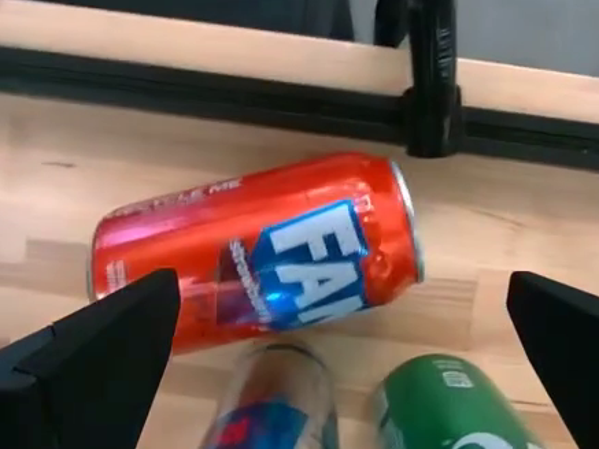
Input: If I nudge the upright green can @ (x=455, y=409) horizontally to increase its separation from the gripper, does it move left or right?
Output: right
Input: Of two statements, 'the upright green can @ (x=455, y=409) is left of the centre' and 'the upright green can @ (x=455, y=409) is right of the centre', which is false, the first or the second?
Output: the first
